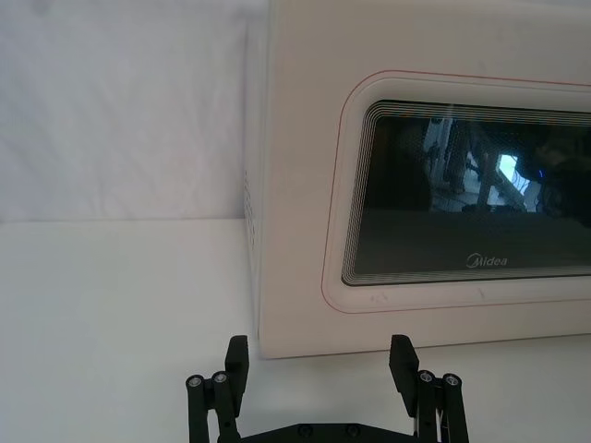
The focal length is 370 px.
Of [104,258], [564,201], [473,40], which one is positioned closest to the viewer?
[473,40]

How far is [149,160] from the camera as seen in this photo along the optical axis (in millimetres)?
468

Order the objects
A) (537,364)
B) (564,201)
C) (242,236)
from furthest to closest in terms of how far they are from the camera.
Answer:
(242,236)
(537,364)
(564,201)

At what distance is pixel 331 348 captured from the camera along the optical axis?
0.280 metres

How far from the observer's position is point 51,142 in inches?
17.14

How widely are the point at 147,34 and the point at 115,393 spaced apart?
0.364m

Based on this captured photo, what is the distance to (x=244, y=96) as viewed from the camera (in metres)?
0.455

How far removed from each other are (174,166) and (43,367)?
0.913 ft

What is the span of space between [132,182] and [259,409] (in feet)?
1.137

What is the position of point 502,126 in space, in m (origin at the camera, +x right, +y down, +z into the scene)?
(0.124, -0.058, 0.221)

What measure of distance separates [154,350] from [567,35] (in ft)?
1.133

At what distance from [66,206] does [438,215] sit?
1.497 ft

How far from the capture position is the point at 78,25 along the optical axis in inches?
15.27

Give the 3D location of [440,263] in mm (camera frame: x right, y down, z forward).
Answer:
(102, 30, 262)

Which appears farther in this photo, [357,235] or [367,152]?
[357,235]

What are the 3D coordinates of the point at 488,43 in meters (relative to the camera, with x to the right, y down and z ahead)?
(0.101, -0.094, 0.192)

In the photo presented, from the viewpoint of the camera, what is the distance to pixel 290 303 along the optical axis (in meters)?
0.252

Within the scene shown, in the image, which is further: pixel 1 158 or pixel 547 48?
pixel 1 158

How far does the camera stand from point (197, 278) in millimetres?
386

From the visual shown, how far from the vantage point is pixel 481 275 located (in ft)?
0.897

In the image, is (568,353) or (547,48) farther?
(568,353)

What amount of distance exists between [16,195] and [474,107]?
0.516 metres

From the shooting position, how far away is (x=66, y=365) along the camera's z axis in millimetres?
272
